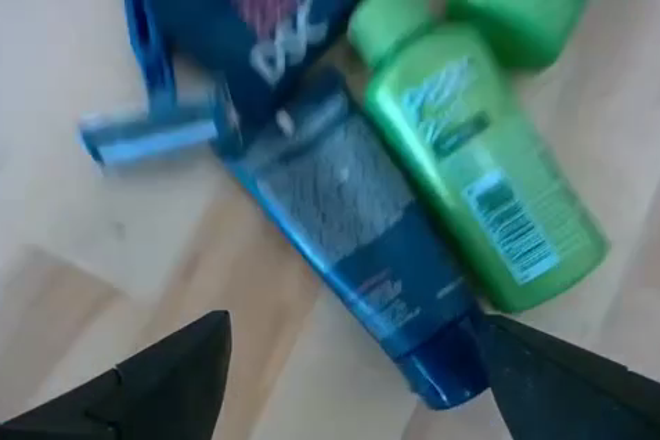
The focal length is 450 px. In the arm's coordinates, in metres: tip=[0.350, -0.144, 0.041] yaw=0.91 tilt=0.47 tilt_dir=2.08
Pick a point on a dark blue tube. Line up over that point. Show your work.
Dark blue tube: pixel (353, 249)
Spot straight below the gripper: (333, 323)
Offset right in the image ≈ 0.003 m
Offset up in the image ≈ 0.022 m
Image right, in the arm's axes = (cos(yaw), sin(yaw)) = (cos(0.91), sin(0.91)) = (0.614, 0.790)
Image up, in the arm's axes = (-sin(yaw), cos(yaw)) = (-0.790, 0.614)
Move = offset right × image right + offset up × image up = 0.003 × (0.614, 0.790) + 0.022 × (-0.790, 0.614) = (-0.016, 0.016) m
New position = tip + move = (0.350, -0.144) + (-0.016, 0.016) = (0.334, -0.128) m
Length of the move = √((-0.016)² + 0.016²) = 0.023 m
Already lined up (within 0.02 m)? 0.023 ≥ 0.02, so no
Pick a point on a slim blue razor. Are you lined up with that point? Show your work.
Slim blue razor: pixel (154, 96)
Spot straight below the gripper: (333, 323)
Offset right in the image ≈ -0.053 m
Offset up in the image ≈ 0.066 m
Image right, in the arm's axes = (cos(yaw), sin(yaw)) = (cos(0.91), sin(0.91)) = (0.614, 0.790)
Image up, in the arm's axes = (-sin(yaw), cos(yaw)) = (-0.790, 0.614)
Move = offset right × image right + offset up × image up = -0.053 × (0.614, 0.790) + 0.066 × (-0.790, 0.614) = (-0.085, -0.001) m
New position = tip + move = (0.350, -0.144) + (-0.085, -0.001) = (0.265, -0.145) m
Length of the move = √((-0.085)² + (-0.001)²) = 0.085 m
Lined up (within 0.02 m)? 0.085 ≥ 0.02, so no
